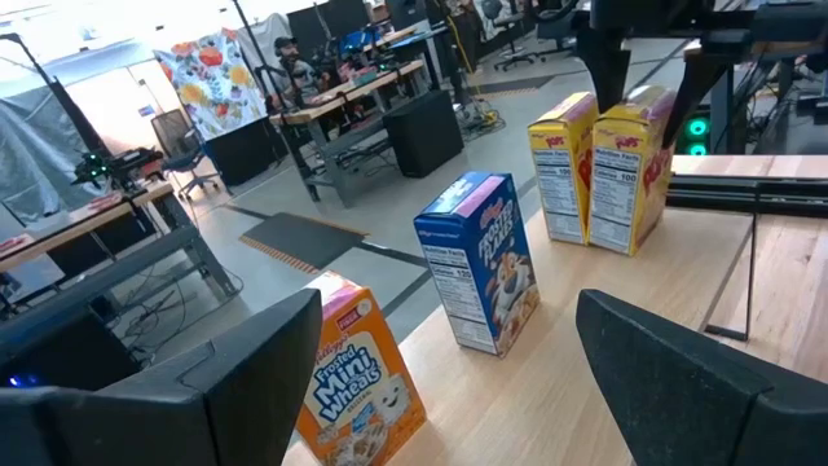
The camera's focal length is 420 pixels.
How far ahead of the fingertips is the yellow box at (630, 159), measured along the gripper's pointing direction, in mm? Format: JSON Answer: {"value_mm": 224}
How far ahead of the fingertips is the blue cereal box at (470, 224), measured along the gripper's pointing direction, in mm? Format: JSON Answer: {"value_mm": 156}
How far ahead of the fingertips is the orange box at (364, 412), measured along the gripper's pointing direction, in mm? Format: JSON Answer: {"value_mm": 101}
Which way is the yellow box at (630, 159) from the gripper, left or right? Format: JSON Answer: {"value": "right"}
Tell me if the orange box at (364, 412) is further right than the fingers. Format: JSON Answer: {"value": false}
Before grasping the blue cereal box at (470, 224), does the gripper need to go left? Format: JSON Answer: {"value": false}
